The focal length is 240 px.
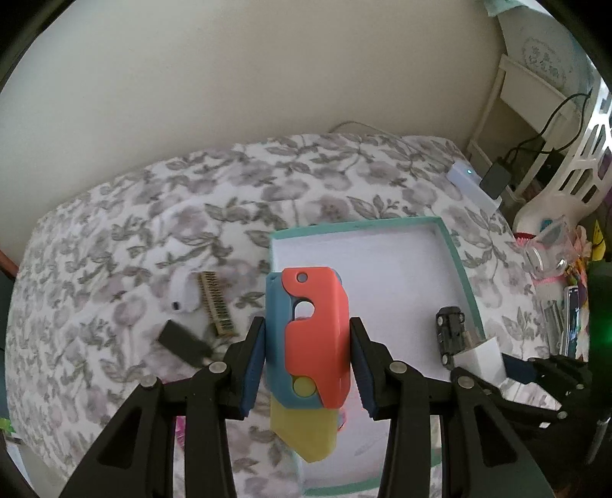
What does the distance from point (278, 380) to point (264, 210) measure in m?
0.259

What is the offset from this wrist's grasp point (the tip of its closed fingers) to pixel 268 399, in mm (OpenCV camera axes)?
(-38, 108, 85)

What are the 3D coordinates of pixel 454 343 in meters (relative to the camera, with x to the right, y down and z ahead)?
(0.164, 0.088, 0.208)

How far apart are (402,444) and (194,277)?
286 millimetres

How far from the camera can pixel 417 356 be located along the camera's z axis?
227 millimetres

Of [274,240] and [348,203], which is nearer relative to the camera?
[274,240]

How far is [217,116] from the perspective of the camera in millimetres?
378

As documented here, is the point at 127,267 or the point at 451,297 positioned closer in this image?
the point at 451,297

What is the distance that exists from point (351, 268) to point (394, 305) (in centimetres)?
6.8

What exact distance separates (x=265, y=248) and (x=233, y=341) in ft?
0.401

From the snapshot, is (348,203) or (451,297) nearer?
(451,297)

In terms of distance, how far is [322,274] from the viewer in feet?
0.364

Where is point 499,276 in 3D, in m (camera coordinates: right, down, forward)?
(0.302, 0.020, 0.271)

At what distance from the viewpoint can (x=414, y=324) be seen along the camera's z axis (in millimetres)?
244

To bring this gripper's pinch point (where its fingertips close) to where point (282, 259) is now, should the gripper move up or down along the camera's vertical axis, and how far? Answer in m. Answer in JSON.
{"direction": "up", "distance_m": 0.039}

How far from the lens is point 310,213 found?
0.319 metres

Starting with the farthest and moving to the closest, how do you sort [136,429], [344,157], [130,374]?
[344,157]
[130,374]
[136,429]

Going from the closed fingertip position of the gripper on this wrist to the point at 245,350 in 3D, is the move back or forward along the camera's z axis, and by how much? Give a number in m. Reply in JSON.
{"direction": "back", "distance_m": 0.043}

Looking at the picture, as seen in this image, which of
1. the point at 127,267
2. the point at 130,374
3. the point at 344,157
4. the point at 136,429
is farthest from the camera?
the point at 344,157

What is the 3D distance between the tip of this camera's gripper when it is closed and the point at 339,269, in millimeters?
155

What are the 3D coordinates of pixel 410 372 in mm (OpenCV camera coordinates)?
(37, 38, 70)

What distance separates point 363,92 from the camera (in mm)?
369

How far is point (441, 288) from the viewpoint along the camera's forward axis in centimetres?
26.4

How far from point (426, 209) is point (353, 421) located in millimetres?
312

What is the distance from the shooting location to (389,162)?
37.5cm

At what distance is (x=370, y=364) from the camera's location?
7.8 cm

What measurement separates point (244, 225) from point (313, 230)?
10.1 centimetres
